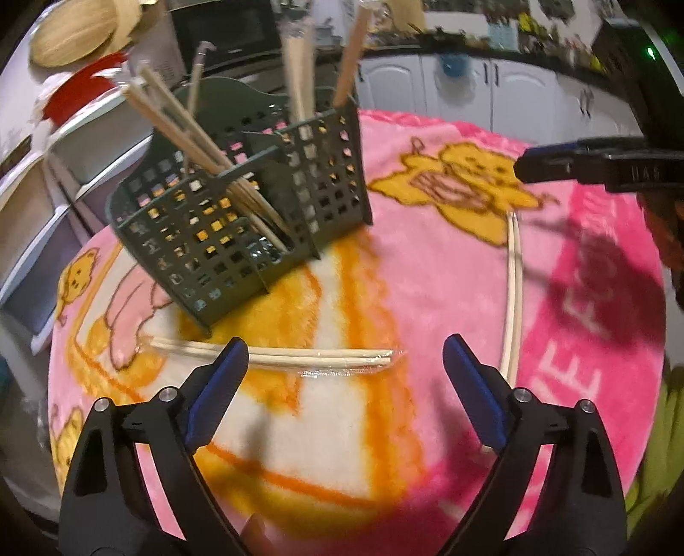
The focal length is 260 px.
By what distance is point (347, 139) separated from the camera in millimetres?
184

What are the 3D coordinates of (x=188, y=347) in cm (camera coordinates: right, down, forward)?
(-11.5, 5.6, 16.9)

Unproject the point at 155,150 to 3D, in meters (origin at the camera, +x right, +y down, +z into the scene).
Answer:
(-0.141, -0.093, 0.148)

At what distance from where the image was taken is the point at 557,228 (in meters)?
0.186

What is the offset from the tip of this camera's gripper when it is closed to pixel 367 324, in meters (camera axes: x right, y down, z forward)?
(0.016, -0.002, 0.033)

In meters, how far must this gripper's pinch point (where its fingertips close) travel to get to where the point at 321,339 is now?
0.034

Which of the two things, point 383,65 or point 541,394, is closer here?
point 541,394

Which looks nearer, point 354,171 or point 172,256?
point 172,256

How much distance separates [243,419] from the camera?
0.132m

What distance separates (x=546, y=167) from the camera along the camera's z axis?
0.116 metres

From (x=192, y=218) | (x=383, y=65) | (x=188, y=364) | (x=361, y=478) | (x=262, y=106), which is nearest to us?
(x=361, y=478)

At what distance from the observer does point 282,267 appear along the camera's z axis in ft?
0.662

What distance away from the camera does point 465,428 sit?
0.108 meters

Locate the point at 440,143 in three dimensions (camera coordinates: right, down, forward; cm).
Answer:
(14.7, -19.1, 33.7)

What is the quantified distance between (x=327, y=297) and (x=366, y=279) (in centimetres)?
3.1

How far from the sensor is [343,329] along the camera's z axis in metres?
0.165

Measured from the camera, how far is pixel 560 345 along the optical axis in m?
0.120

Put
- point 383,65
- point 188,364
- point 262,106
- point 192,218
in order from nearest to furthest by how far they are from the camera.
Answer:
point 192,218 < point 188,364 < point 262,106 < point 383,65

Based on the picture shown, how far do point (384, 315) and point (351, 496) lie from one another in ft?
0.365

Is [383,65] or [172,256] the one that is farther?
[383,65]

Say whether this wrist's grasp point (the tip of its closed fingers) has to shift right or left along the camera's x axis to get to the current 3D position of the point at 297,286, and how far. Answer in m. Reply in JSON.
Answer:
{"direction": "left", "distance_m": 0.033}

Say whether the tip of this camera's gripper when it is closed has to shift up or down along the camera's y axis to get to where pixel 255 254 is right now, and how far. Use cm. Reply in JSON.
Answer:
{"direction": "up", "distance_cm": 4.8}

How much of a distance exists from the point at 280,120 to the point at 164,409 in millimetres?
226

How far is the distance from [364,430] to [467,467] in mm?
59

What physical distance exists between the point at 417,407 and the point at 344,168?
169 mm

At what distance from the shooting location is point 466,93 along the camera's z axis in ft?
3.731

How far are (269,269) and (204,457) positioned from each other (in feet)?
0.467
